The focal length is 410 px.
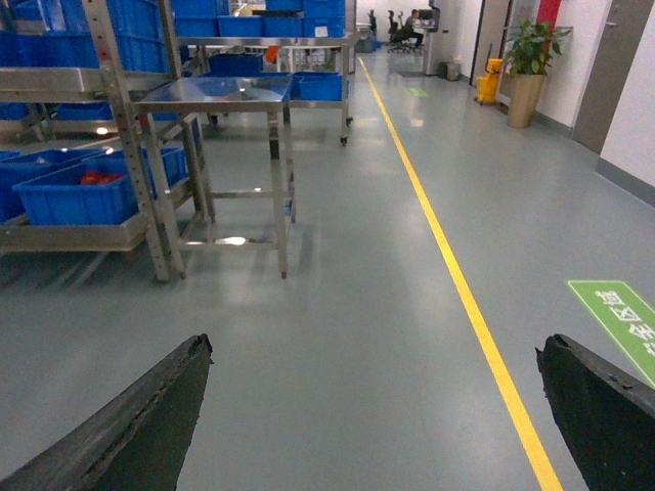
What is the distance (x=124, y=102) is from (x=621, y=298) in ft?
7.044

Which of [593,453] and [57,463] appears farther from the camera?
[593,453]

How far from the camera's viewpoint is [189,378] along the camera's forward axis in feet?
0.284

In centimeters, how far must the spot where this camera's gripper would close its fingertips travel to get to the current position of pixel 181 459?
4.8

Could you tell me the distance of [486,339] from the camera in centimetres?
154.7

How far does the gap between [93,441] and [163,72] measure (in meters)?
2.286

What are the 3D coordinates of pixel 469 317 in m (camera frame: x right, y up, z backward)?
(0.548, -0.254, -1.655)

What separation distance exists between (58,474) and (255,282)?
6.036 ft

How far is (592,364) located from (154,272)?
81.61 inches

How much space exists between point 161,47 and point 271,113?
0.884 meters

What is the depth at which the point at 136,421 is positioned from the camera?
7.0 centimetres

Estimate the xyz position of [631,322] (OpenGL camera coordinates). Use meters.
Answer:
(1.202, -0.273, -1.642)

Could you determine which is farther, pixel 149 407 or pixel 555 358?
pixel 555 358

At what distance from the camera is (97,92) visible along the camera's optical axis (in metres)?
1.384

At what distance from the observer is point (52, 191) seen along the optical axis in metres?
1.522

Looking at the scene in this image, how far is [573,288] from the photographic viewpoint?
6.030 feet

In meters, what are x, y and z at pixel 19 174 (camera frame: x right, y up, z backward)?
(-1.473, 0.381, -1.927)

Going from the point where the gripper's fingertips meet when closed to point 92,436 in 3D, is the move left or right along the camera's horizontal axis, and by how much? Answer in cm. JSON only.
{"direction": "left", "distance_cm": 4.8}

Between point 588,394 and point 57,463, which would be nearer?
point 57,463

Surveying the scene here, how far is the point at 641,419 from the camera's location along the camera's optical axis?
72 mm

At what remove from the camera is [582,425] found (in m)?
0.085

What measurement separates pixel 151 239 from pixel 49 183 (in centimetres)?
46.3

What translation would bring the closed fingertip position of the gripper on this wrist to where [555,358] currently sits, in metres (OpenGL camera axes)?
(0.042, -0.001, 0.007)

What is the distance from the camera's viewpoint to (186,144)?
2.141 m
